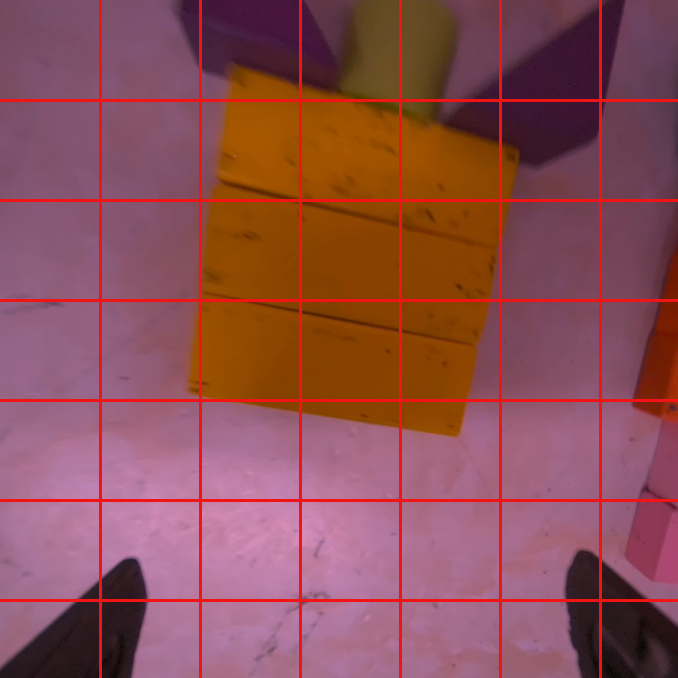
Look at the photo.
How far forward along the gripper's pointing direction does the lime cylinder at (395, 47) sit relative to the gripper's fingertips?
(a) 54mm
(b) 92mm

b

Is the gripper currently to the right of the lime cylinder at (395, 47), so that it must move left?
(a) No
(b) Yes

a

